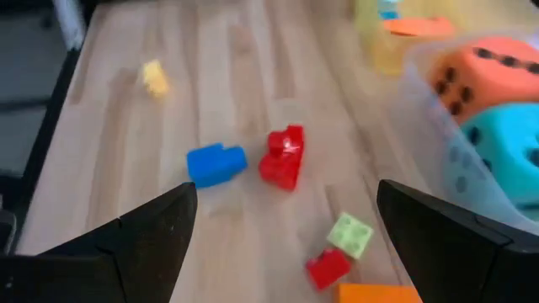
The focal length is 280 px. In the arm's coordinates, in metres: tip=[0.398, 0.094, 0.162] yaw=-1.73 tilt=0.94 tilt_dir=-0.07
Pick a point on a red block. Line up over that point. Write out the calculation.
Red block: at (328, 266)
Going straight down, the gripper lands at: (302, 269)
Error right in the picture ≈ 0.022 m
Error up in the picture ≈ -0.004 m
Picture right, in the arm's axes = (cos(yaw), sin(yaw)) = (cos(-1.73), sin(-1.73)) = (-0.159, -0.987)
Picture up, in the arm's axes = (-sin(yaw), cos(yaw)) = (0.987, -0.159)
Move = error right × picture right + error up × picture up = 0.022 × (-0.159, -0.987) + (-0.004) × (0.987, -0.159) = (-0.007, -0.021) m
Target = tip + move = (0.398, 0.094) + (-0.007, -0.021) = (0.391, 0.073) m
Distance to move = √((-0.007)² + (-0.021)²) = 0.022 m
Lined up before the move (within 0.02 m)? 0.022 ≥ 0.02, so no
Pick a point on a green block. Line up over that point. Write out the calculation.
Green block: at (350, 234)
Going straight down, the gripper lands at: (302, 269)
Error right in the picture ≈ 0.045 m
Error up in the picture ≈ 0.025 m
Picture right, in the arm's axes = (cos(yaw), sin(yaw)) = (cos(-1.73), sin(-1.73)) = (-0.159, -0.987)
Picture up, in the arm's axes = (-sin(yaw), cos(yaw)) = (0.987, -0.159)
Move = error right × picture right + error up × picture up = 0.045 × (-0.159, -0.987) + 0.025 × (0.987, -0.159) = (0.018, -0.048) m
Target = tip + move = (0.398, 0.094) + (0.018, -0.048) = (0.416, 0.046) m
Distance to move = √(0.018² + (-0.048)²) = 0.051 m
Lined up before the move (within 0.02 m)? 0.051 ≥ 0.02, so no
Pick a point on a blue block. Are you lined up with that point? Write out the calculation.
Blue block: at (216, 162)
Going straight down, the gripper lands at: (302, 269)
Error right in the picture ≈ -0.080 m
Error up in the picture ≈ 0.095 m
Picture right, in the arm's axes = (cos(yaw), sin(yaw)) = (cos(-1.73), sin(-1.73)) = (-0.159, -0.987)
Picture up, in the arm's axes = (-sin(yaw), cos(yaw)) = (0.987, -0.159)
Move = error right × picture right + error up × picture up = -0.080 × (-0.159, -0.987) + 0.095 × (0.987, -0.159) = (0.106, 0.064) m
Target = tip + move = (0.398, 0.094) + (0.106, 0.064) = (0.504, 0.158) m
Distance to move = √(0.106² + 0.064²) = 0.124 m
Lined up (within 0.02 m)? 0.124 ≥ 0.02, so no
